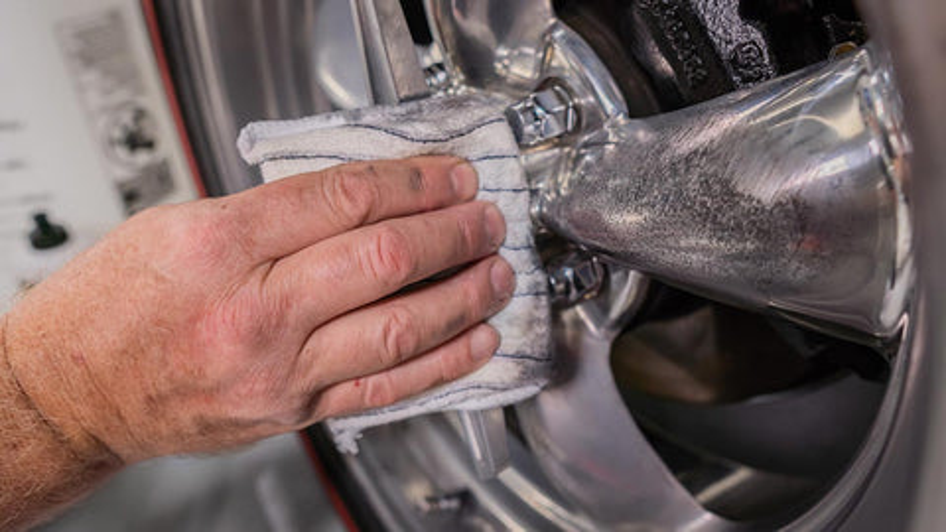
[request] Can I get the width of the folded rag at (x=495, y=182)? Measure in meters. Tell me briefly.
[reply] The folded rag at (x=495, y=182): about 0.115 meters.
